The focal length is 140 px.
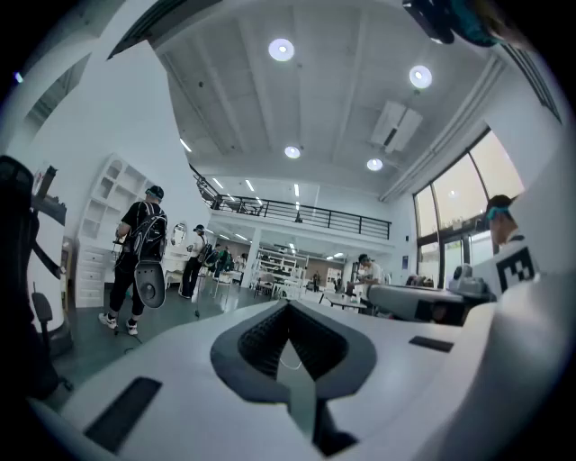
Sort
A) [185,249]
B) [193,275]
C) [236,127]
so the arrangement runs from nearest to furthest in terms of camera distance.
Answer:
1. [193,275]
2. [185,249]
3. [236,127]

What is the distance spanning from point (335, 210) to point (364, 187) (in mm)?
1700

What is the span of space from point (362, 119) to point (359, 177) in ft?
8.440

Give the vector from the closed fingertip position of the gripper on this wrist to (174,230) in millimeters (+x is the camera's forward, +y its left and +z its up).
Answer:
(2393, 2505, 90)

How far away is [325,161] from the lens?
5.792 m

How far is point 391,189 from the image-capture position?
4531 millimetres

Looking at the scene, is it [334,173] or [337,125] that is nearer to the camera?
[337,125]

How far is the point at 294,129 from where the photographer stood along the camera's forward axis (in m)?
4.689

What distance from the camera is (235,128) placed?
15.870ft

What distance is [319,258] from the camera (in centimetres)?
727.8

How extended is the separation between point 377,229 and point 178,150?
686.7 cm

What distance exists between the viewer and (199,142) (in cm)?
567.5

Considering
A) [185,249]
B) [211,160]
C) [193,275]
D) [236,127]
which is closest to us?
[193,275]

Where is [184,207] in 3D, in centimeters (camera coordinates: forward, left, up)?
(268.3, 238.1, 56.0)

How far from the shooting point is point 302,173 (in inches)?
233.15

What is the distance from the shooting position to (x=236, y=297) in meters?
3.527

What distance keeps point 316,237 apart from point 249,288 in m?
3.282

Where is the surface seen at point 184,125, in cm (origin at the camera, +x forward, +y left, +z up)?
(456.0, 492.6, 508.7)

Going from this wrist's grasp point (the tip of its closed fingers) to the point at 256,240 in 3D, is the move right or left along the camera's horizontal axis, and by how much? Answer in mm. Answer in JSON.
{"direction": "left", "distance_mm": 1189}

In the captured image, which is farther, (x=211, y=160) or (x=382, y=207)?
(x=211, y=160)

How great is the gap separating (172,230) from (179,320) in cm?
187.2

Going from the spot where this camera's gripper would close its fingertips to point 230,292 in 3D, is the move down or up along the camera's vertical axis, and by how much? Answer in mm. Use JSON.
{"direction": "down", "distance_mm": 1847}

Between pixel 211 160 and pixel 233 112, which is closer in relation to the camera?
pixel 233 112

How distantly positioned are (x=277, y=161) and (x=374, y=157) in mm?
4366

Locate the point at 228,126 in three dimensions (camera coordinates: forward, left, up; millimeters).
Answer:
(4826, 2591, 4640)

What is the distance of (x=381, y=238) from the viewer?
496.7 cm

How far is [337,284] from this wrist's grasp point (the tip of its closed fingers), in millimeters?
7844
